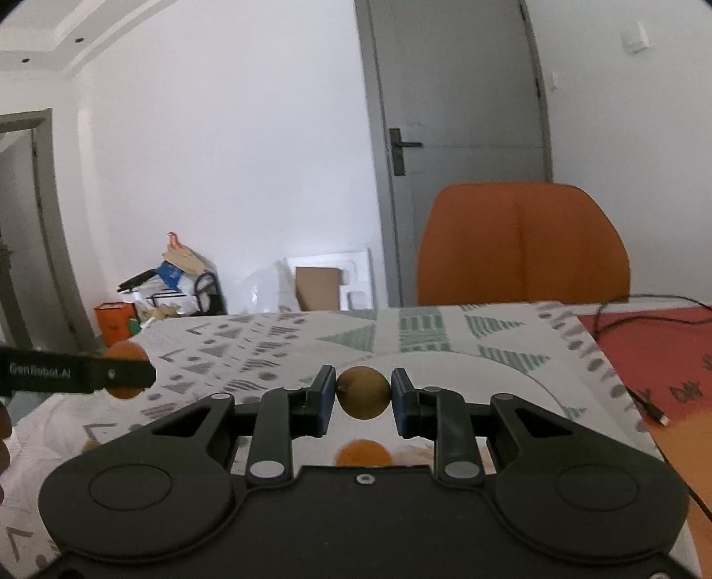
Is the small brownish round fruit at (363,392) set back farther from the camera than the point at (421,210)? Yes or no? No.
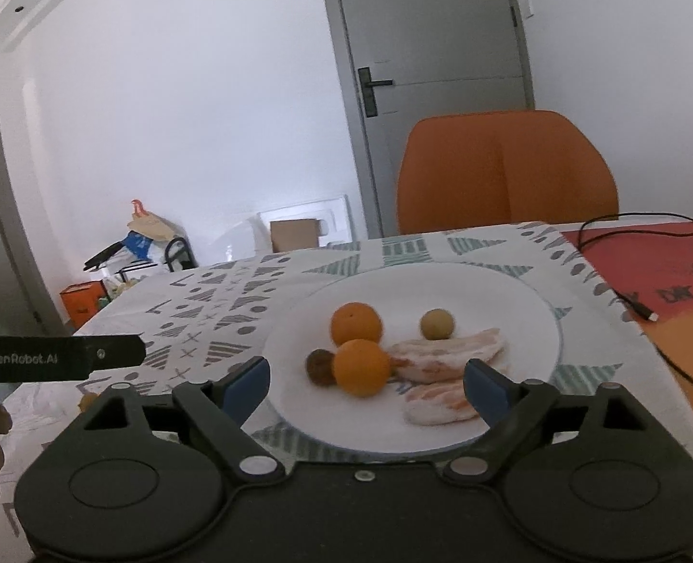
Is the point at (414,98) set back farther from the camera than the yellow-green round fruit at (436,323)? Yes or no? Yes.
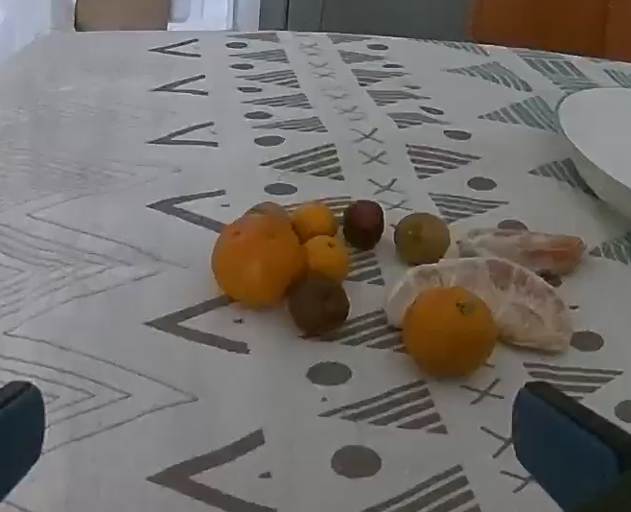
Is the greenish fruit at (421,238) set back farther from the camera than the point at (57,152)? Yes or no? No.
